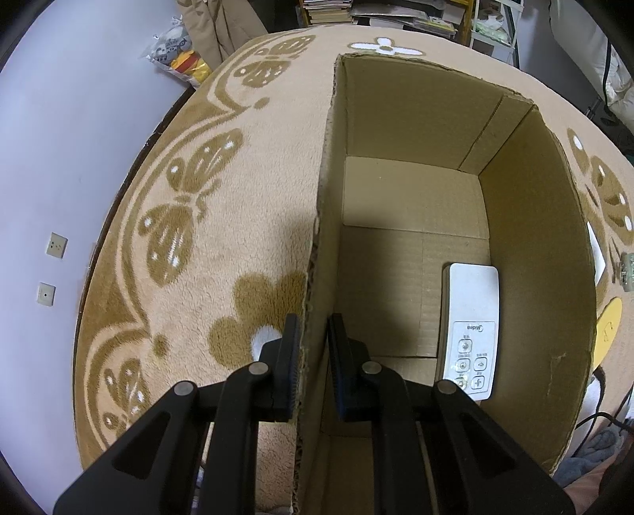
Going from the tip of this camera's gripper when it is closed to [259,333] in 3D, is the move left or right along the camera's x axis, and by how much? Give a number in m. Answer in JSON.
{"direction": "left", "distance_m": 0.044}

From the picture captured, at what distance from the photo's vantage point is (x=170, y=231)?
0.785 feet

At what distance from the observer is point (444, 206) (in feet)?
0.608

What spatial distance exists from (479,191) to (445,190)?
0.039m

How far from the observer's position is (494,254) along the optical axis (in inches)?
6.50

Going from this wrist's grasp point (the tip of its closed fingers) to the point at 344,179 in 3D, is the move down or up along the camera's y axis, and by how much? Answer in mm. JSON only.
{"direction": "up", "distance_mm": 102}

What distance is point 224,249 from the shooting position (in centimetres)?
21.6

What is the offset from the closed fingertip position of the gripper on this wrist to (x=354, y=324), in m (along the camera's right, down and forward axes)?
(0.030, 0.013, 0.041)

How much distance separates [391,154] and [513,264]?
0.138 m

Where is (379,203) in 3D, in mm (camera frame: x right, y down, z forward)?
(54, -45, 193)

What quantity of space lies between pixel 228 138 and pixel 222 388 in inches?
11.03

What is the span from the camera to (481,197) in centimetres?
18.4

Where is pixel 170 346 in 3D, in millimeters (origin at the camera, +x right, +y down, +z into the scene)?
(-141, 87, 201)

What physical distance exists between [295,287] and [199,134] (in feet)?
0.839

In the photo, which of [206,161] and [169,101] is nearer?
[206,161]

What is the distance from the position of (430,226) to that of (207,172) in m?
0.239

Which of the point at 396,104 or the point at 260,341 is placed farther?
the point at 260,341

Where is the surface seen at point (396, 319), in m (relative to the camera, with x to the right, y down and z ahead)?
(0.061, 0.044, 0.169)

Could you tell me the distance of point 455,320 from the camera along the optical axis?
153 millimetres

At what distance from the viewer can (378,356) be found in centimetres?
16.4

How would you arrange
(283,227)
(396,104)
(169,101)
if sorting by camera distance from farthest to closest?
(169,101), (283,227), (396,104)

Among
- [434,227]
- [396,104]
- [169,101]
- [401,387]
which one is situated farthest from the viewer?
[169,101]

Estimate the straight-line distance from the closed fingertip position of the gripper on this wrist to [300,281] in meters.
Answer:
0.068

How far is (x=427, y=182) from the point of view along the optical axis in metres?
0.193

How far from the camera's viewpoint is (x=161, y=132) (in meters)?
0.892

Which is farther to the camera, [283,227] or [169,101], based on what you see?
[169,101]

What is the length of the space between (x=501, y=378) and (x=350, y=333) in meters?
0.130
